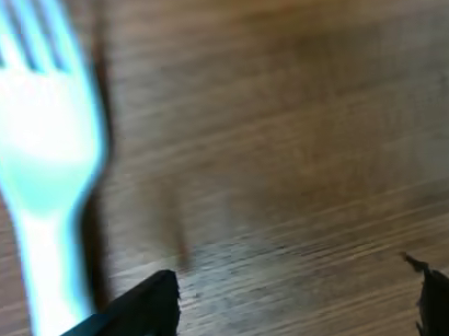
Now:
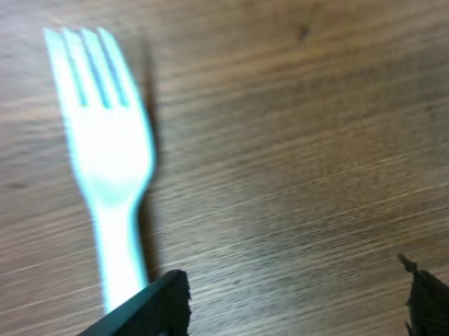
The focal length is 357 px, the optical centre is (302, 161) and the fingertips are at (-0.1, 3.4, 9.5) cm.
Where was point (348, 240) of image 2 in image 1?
[336, 242]
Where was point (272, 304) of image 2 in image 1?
[243, 319]
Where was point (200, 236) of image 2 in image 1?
[147, 243]
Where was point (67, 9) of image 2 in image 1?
out of view
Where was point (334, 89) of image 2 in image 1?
[324, 49]
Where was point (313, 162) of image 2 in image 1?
[295, 147]
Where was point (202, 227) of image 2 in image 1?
[152, 229]
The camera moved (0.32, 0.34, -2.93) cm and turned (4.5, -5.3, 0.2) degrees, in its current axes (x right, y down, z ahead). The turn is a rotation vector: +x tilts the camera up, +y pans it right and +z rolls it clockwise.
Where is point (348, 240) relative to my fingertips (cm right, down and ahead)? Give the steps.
In image 1: (336, 242)
Lens distortion: small
Corrected for the turn = (336, 242) rotated by (-4.5, 5.3, -0.2) degrees = (371, 273)
Parallax in y = 273 - 240 = 33 px
Pixels from centre = 273 - 161 = 112 px
Depth = (focal length * move down - pixels from centre * move ahead) / parallax = (357 * 0.34 - 112 * (-2.93)) / 33 = (121.38 - (-328.16)) / 33 = 449.54 / 33 = 13.6 cm
Right of the camera = (x - centre x) * depth / focal length = (348 - 302) * 13.6 / 357 = 1.8 cm
Down from the camera = (y - centre y) * depth / focal length = (240 - 161) * 13.6 / 357 = 3.0 cm
Offset = (right, down, depth) - fingertips = (1.8, 3.0, 13.6) - (-0.1, 3.4, 9.5) = (1.9, -0.4, 4.1) cm
Between the fingers? no
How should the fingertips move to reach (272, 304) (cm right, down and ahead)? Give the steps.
In image 1: (243, 319)
Lens distortion: small
Corrected for the turn = (243, 319) rotated by (-4.5, 5.3, -0.2) degrees = (276, 352)
Parallax in y = 352 - 304 = 48 px
Pixels from centre = 352 - 161 = 191 px
Depth = (focal length * move down - pixels from centre * move ahead) / parallax = (357 * 0.34 - 191 * (-2.93)) / 48 = (121.38 - (-559.63)) / 48 = 681.01 / 48 = 14.2 cm
Right of the camera = (x - centre x) * depth / focal length = (272 - 302) * 14.2 / 357 = -1.2 cm
Down from the camera = (y - centre y) * depth / focal length = (304 - 161) * 14.2 / 357 = 5.7 cm
Offset = (right, down, depth) - fingertips = (-1.2, 5.7, 14.2) - (-0.1, 3.4, 9.5) = (-1.1, 2.3, 4.7) cm
Between the fingers? no
